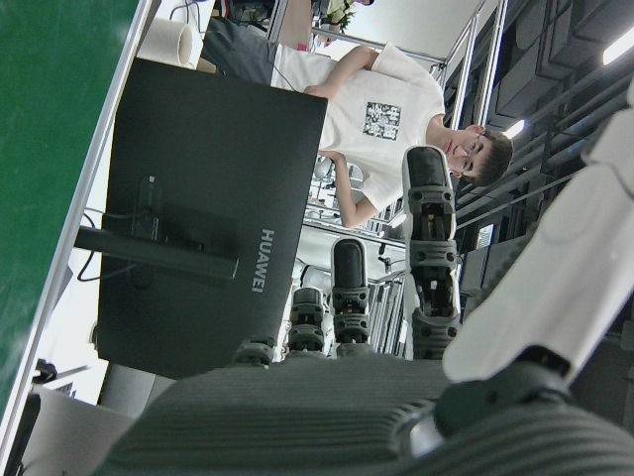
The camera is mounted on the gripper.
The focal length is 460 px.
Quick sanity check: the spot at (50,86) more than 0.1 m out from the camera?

yes

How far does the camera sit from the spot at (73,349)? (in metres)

0.945

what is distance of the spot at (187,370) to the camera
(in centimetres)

79.4

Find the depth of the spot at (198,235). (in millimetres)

734

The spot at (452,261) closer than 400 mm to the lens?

yes

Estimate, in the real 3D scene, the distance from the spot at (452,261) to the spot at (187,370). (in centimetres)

70.6

